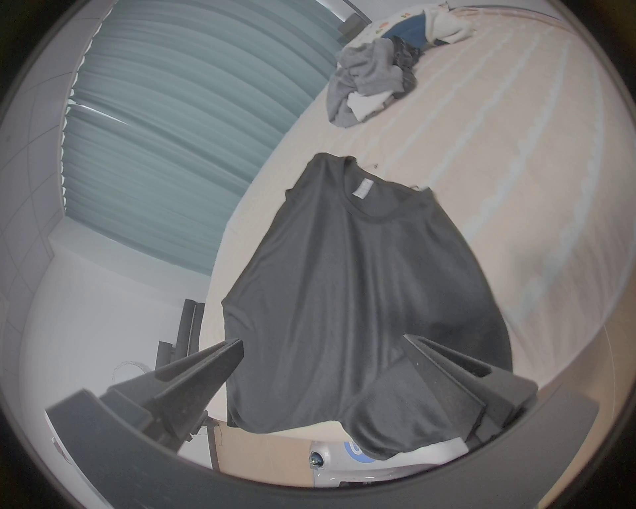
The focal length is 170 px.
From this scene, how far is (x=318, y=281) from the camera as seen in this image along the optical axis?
9.61 inches

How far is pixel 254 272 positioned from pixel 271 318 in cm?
17.4

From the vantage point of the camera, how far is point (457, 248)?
123mm

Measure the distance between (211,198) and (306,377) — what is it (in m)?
1.90

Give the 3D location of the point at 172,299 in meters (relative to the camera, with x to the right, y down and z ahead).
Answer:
(-1.940, 0.604, 1.826)

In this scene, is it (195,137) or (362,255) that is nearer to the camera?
(362,255)

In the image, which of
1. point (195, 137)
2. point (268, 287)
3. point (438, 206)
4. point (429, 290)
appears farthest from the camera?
point (195, 137)

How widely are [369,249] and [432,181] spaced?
10.9 cm

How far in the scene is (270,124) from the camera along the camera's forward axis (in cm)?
120.8

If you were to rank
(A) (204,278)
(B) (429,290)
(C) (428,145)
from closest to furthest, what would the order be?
(B) (429,290), (C) (428,145), (A) (204,278)

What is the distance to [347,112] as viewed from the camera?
1.098 feet

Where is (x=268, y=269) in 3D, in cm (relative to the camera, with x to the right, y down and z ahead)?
(-11.1, 3.5, 38.1)

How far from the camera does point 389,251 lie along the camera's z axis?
0.18 meters

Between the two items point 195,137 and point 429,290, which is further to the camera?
point 195,137

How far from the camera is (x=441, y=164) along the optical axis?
161mm

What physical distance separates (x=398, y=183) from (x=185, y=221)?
220.3 cm

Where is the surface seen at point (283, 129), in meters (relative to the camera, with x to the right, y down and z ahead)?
(-0.289, -1.070, 1.255)

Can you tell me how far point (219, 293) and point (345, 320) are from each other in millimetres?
769

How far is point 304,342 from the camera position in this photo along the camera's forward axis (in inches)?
8.56

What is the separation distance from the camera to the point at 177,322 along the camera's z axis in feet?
5.68

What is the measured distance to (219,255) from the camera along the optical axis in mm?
1143

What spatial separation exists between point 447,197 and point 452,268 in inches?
3.10

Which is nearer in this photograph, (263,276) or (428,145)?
(428,145)
